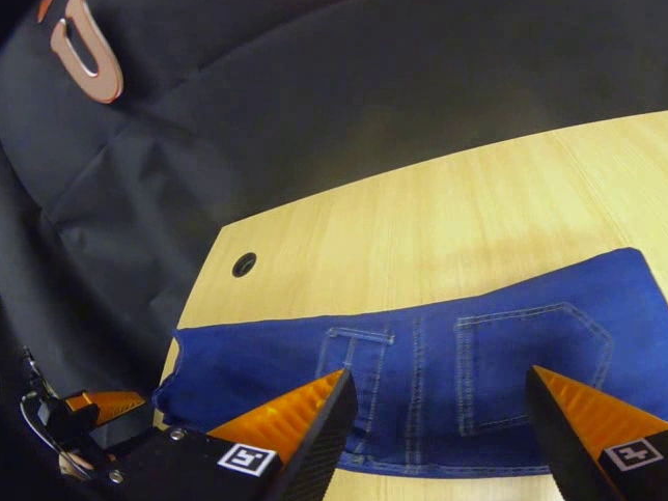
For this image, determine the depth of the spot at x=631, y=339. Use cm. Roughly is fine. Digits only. 16
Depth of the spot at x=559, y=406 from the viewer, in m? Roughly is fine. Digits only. 0.09
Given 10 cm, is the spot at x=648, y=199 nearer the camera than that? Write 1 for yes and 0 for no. 0
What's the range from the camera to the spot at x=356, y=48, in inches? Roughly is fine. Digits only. 13
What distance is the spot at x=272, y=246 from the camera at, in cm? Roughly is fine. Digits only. 58
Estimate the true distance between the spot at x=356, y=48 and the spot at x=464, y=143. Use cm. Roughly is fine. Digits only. 23
